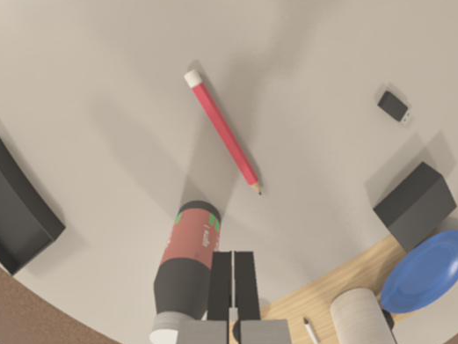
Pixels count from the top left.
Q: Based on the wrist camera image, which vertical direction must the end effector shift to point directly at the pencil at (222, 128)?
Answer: To be aimed dead at the pencil at (222, 128), I should move in my camera view up.
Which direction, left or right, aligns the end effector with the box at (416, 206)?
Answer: Aligning the TCP with the box requires a shift to the right.
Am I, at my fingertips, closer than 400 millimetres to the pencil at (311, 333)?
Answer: yes
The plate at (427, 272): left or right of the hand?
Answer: With respect to the fingers, the plate is located on the right.
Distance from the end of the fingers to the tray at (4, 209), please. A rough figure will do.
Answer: The tray lies roughly 326 millimetres from the fingertips.
